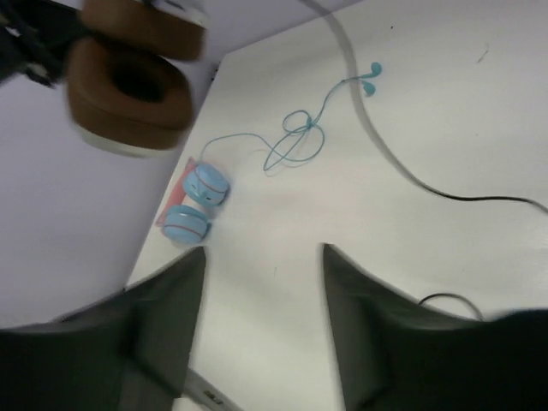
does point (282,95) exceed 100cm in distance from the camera nope
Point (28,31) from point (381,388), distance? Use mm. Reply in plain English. Going straight from point (28,31) to point (381,388) covers 351mm.
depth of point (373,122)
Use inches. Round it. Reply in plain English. The distance between the lens and point (373,122) is 19in.
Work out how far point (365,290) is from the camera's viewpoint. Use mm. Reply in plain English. The z-distance from the camera to point (365,290) is 90mm.
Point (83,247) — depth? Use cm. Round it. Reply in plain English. The z-distance from the camera to point (83,247) is 77cm.
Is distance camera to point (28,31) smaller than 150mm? nope
